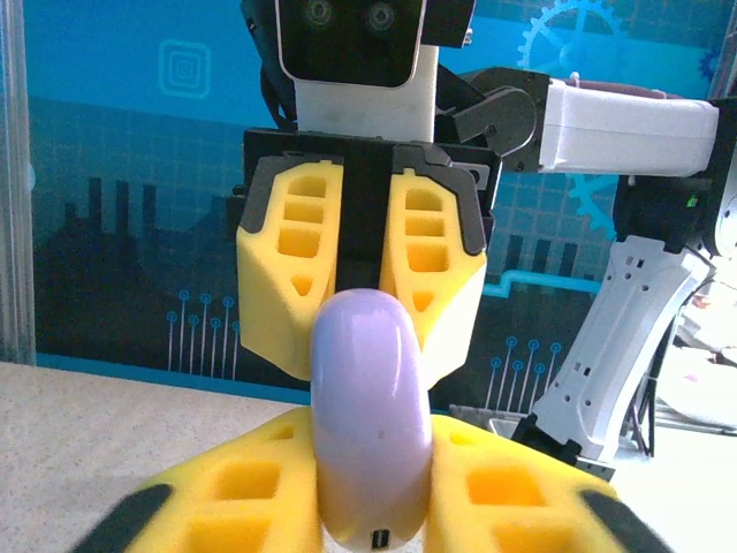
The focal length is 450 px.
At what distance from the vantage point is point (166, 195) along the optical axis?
0.70m

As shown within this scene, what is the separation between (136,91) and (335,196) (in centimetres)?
68.4

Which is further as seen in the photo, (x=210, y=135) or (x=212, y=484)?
(x=210, y=135)

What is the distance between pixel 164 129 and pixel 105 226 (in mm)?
183

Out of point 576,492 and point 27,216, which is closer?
point 576,492

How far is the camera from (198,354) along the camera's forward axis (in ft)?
2.46

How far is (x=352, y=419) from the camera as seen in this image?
0.07m

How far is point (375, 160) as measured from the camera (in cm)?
15.4

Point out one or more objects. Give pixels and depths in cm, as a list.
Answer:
- case (371, 415): 6.8 cm

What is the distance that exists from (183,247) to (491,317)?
503 millimetres

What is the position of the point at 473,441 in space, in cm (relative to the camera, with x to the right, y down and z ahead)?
(1.8, 2.8, 7.5)

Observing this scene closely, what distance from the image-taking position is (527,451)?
2.81 inches

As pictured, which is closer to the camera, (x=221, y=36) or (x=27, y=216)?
(x=221, y=36)

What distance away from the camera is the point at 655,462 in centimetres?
66.2

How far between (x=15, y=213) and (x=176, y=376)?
1.161ft

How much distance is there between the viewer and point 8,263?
0.70 meters

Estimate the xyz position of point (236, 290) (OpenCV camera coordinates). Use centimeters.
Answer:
(-21.3, 2.4, 72.4)

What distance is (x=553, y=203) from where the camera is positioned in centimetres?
68.0
